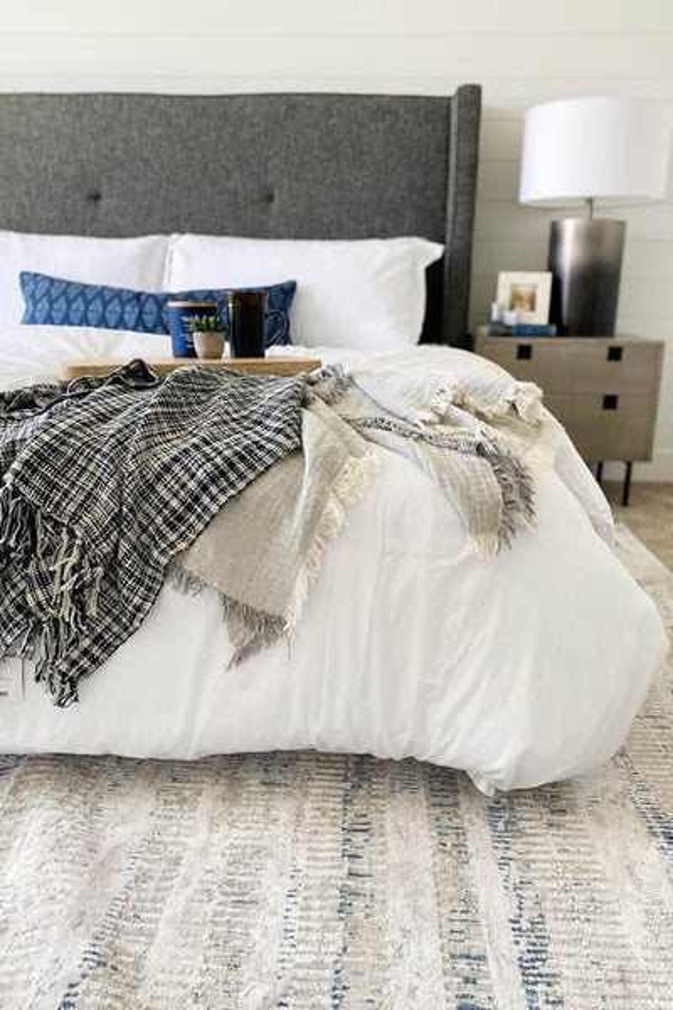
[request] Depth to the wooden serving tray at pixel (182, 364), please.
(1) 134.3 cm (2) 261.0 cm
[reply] 2
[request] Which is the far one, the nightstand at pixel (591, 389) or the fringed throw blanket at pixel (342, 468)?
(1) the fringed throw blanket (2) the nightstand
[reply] 2
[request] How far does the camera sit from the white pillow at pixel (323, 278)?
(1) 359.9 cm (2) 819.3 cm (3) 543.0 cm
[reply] 1
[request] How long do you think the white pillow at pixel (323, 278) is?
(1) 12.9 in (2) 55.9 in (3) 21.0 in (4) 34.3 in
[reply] 4
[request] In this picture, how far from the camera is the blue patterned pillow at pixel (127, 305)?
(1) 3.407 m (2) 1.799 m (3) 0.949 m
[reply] 1
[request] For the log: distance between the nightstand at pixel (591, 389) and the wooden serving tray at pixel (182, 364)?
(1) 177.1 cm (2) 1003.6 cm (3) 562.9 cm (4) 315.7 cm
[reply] 1
